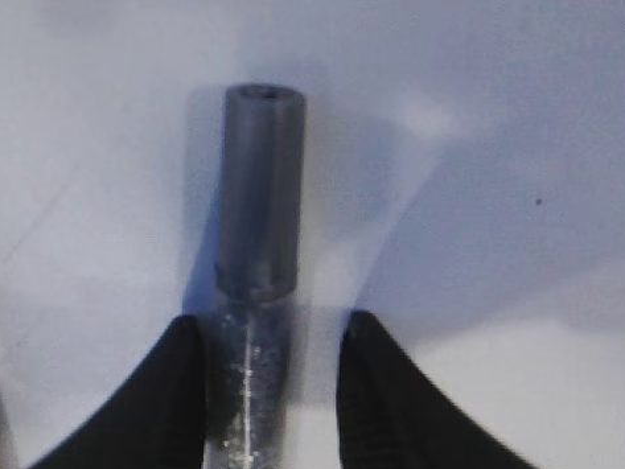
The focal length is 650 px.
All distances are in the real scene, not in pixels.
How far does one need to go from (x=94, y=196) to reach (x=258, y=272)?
3.3cm

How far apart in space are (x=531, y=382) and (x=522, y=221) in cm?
3.3

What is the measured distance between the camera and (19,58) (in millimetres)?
102

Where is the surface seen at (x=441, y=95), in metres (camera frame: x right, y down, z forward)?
(0.020, -0.022, 0.102)

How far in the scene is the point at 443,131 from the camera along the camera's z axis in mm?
104

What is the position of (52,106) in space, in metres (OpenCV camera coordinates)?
(-0.043, -0.021, 0.105)

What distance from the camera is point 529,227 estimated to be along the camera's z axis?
111 millimetres

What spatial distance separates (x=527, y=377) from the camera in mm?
124

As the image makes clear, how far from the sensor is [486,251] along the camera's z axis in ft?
0.372

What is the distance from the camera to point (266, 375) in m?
0.114

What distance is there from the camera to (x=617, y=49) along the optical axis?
0.098 metres

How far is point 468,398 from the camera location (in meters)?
0.127

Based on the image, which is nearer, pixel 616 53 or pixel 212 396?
pixel 616 53

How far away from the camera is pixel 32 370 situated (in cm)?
12.9

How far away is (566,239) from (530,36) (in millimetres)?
35

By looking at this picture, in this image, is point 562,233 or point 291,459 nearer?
point 562,233

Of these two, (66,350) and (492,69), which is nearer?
(492,69)

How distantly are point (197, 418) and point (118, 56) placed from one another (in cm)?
6.0

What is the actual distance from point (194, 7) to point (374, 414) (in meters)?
0.065

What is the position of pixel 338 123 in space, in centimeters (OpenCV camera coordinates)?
(0.4, -1.8, 10.5)

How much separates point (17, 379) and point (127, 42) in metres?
0.073
